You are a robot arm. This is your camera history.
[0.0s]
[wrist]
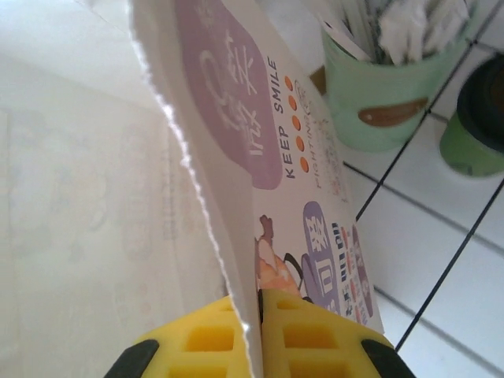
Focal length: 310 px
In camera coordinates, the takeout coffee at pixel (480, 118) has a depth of 23.0 centimeters.
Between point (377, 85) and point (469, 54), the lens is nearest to point (377, 85).
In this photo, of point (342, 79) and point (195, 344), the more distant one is point (342, 79).
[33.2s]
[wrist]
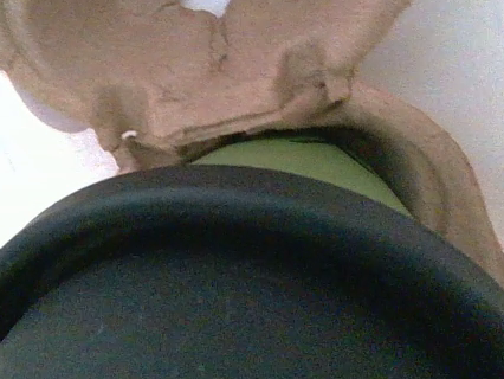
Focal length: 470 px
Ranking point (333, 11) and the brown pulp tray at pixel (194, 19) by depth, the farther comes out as the brown pulp tray at pixel (194, 19).
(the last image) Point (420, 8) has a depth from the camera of 12.9 centimeters.
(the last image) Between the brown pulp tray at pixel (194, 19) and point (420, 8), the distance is 6.3 centimeters.
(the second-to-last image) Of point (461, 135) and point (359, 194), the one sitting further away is point (359, 194).
